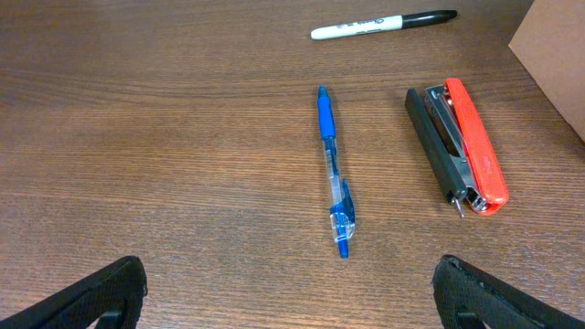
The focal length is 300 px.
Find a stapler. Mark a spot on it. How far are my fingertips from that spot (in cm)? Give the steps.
Where the fingertips would meet: pixel (290, 269), depth: about 9.5 cm
Stapler: pixel (445, 118), depth: about 20.8 cm
Forward = object depth - fingertip depth = 20.8 - 9.5 = 11.3 cm
Right of the fingertips: about 10.8 cm
Down from the fingertips: about -6.7 cm
Total distance = sqrt(forward^2 + right^2 + down^2) = sqrt(11.3^2 + 10.8^2 + (-6.7)^2) = 17.0 cm
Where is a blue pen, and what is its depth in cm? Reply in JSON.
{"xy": [342, 214], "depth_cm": 19.3}
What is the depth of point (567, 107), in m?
0.209
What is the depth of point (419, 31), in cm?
28.4
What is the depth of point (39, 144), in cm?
28.0
